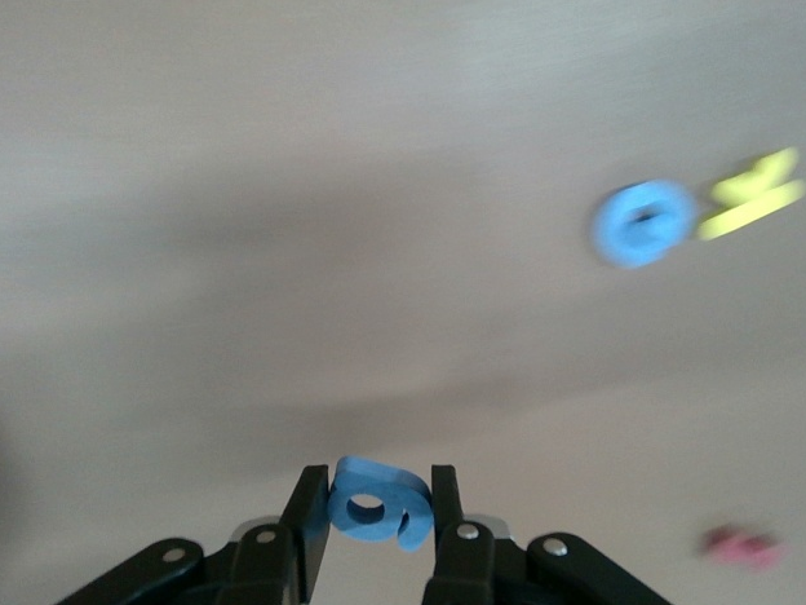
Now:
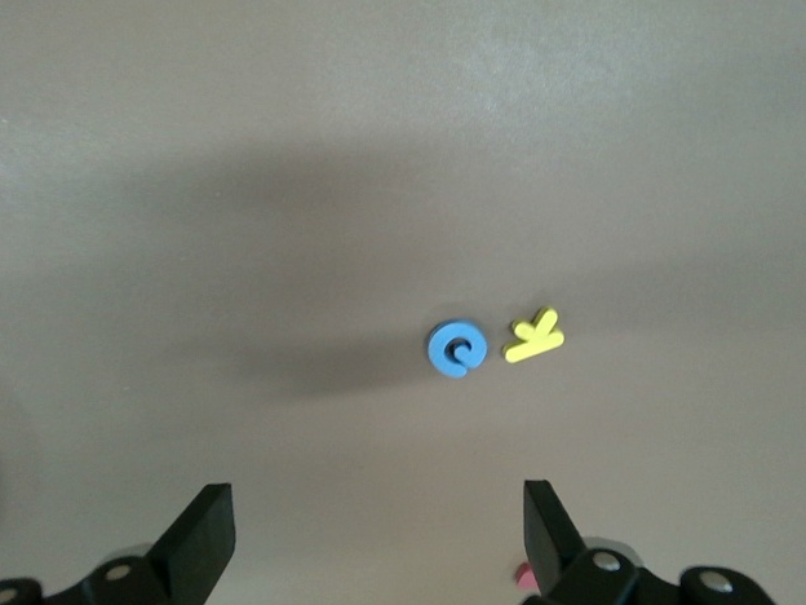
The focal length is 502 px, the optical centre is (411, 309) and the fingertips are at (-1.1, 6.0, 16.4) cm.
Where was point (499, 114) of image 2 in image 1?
out of view
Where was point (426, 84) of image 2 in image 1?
out of view
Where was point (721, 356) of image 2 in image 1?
out of view
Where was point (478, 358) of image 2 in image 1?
[673, 234]
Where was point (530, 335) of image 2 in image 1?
[755, 188]
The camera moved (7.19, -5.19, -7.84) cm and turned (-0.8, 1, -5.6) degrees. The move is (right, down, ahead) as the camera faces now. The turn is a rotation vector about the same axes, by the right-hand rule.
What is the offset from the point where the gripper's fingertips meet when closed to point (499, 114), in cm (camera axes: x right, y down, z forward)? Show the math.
In image 1: out of view, so can't triangulate
Estimated depth ≈ 24.2 cm
Right of the camera = (x − centre x) × depth / focal length = (499 − 411) × 24.2 / 502 = 4.2 cm
Down from the camera = (y − centre y) × depth / focal length = (114 − 309) × 24.2 / 502 = -9.4 cm
From the fingertips = (right, down, depth) − fingertips = (4.2, -9.4, 24.2) − (-1.1, 6.0, 16.4) = (5.3, -15.4, 7.8) cm
Between the fingers? no
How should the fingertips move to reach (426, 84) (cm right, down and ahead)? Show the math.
In image 1: out of view, so can't triangulate
Estimated depth ≈ 23.7 cm
Right of the camera = (x − centre x) × depth / focal length = (426 − 411) × 23.7 / 502 = 0.7 cm
Down from the camera = (y − centre y) × depth / focal length = (84 − 309) × 23.7 / 502 = -10.6 cm
From the fingertips = (right, down, depth) − fingertips = (0.7, -10.6, 23.7) − (-1.1, 6.0, 16.4) = (1.8, -16.6, 7.3) cm
Between the fingers? no
